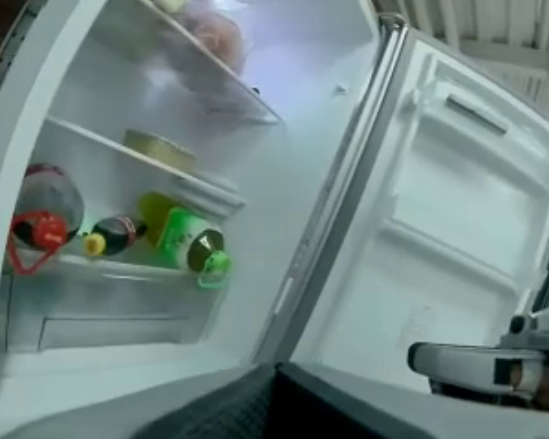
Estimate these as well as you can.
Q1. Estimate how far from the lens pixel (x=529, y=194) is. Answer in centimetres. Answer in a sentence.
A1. The depth is 45.1 cm.

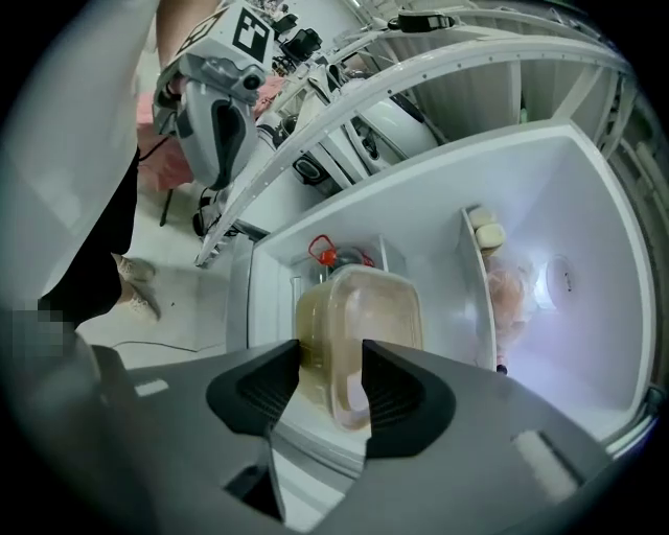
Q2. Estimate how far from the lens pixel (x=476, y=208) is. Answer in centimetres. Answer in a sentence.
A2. The depth is 25.7 cm.

